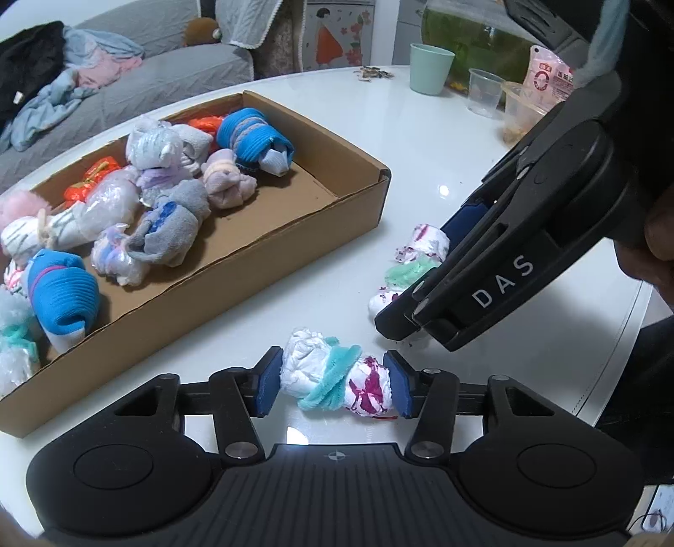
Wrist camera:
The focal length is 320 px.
the spot at x=154, y=262 depth - 17.1 centimetres
how much farther the spot at x=408, y=354 is than the spot at x=461, y=297 - 8.1 centimetres
Euclidean distance the spot at x=461, y=297 to the spot at x=200, y=142 - 25.4 centimetres
dist the spot at x=307, y=40 to the spot at x=154, y=262 - 137.6 centimetres
the spot at x=200, y=142 depth value - 23.7 centimetres
closer to camera (the spot at x=307, y=40 vs the spot at x=474, y=275) - the spot at x=474, y=275
